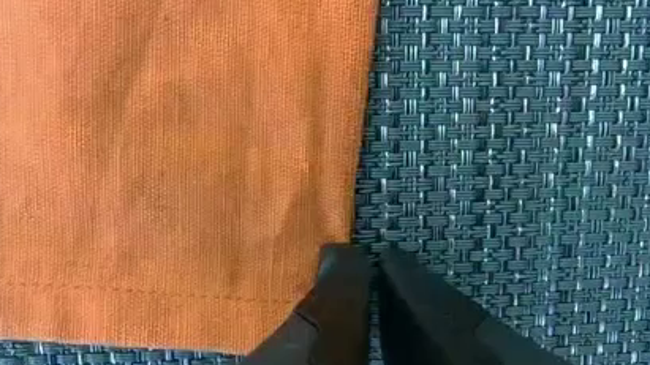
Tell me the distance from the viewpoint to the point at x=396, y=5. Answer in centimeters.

10.0 cm, roughly.

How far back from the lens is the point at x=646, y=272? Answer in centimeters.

It's roughly 11.6 cm from the lens.

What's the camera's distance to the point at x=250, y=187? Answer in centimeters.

Maybe 10.2 cm.

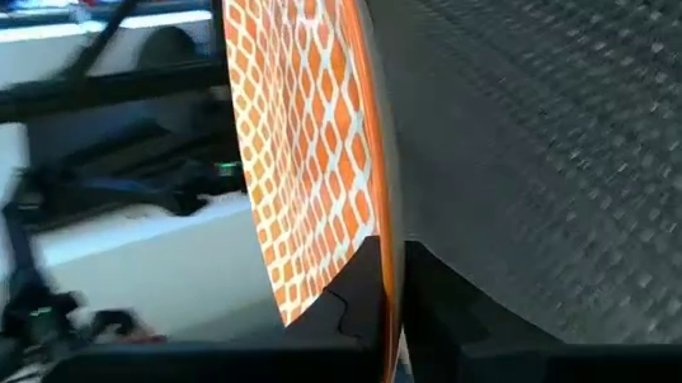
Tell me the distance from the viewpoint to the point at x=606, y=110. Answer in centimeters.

12.9 cm, roughly.

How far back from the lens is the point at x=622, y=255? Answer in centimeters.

It's roughly 13.7 cm from the lens.

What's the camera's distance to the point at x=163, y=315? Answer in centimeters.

Maybe 264.2 cm.

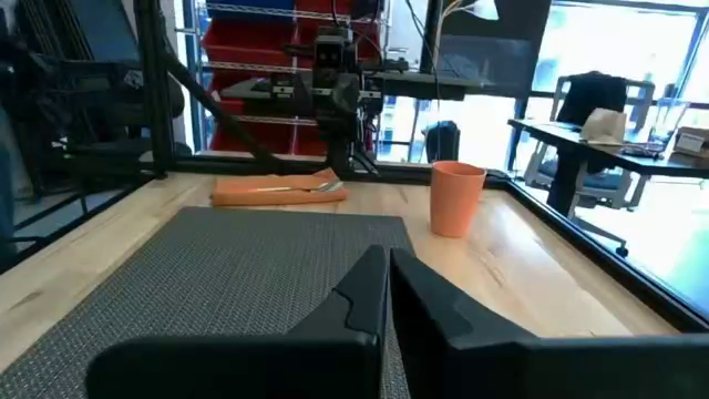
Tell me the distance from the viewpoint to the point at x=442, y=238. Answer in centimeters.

54.1 cm, roughly.

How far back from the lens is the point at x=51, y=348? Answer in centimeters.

It's roughly 29.4 cm from the lens.

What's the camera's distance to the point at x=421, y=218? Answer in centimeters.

Maybe 60.6 cm.

